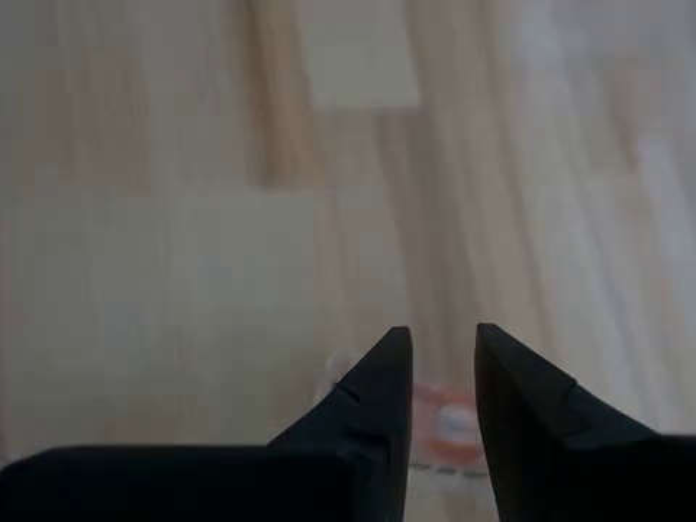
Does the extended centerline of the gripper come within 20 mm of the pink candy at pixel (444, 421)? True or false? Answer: false
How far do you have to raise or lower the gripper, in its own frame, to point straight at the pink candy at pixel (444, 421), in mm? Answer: 46 mm down
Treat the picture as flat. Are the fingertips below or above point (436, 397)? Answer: above
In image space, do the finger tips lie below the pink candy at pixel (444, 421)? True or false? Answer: false
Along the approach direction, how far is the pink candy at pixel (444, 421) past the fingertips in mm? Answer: 30 mm
